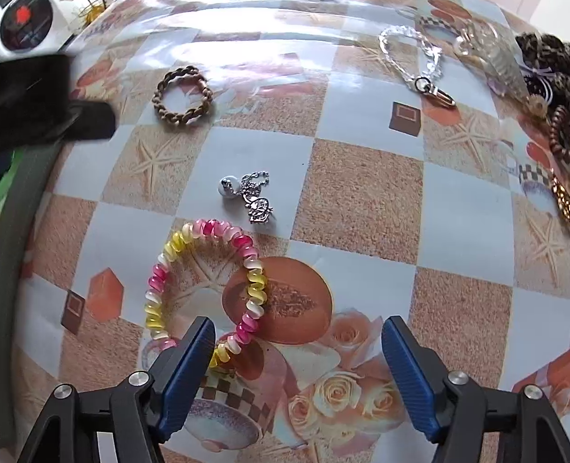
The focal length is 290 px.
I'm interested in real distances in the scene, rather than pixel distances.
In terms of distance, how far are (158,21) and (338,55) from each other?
220 millimetres

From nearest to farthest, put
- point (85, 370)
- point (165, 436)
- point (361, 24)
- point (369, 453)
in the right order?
point (165, 436) → point (369, 453) → point (85, 370) → point (361, 24)

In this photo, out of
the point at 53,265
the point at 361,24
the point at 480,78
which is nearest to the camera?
the point at 53,265

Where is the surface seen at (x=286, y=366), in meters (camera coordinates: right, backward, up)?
(0.000, -0.124, -0.063)

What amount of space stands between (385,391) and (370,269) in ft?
0.203

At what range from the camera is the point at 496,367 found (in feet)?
0.364

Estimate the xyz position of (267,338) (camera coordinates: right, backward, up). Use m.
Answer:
(-0.009, -0.129, -0.051)

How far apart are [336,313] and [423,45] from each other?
9.03 inches

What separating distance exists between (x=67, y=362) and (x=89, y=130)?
0.146 metres

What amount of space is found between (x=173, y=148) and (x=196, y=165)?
25mm

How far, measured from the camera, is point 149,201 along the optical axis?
159 millimetres

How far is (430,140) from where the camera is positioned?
0.157 metres

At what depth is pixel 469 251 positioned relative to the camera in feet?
0.436

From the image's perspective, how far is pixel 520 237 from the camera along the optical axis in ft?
0.433

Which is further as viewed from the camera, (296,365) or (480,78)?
(480,78)

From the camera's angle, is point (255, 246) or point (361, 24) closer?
point (255, 246)

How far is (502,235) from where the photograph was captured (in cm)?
13.3

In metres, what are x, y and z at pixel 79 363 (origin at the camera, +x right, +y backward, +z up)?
(-0.132, -0.131, -0.080)

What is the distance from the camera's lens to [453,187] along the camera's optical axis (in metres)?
0.145

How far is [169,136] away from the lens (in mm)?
174

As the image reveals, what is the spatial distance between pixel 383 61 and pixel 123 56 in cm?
25.2

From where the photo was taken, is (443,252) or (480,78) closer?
(443,252)

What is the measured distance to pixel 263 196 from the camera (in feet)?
0.501
